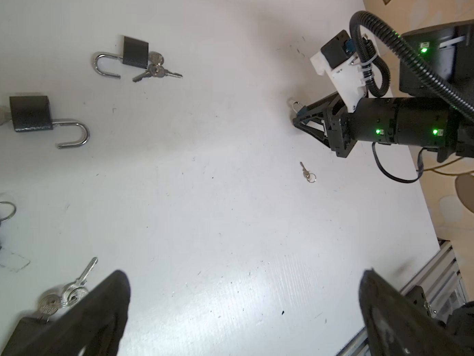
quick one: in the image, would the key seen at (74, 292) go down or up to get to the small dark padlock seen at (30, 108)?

up

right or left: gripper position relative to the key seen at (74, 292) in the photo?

right

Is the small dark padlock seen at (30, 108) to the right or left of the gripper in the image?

left

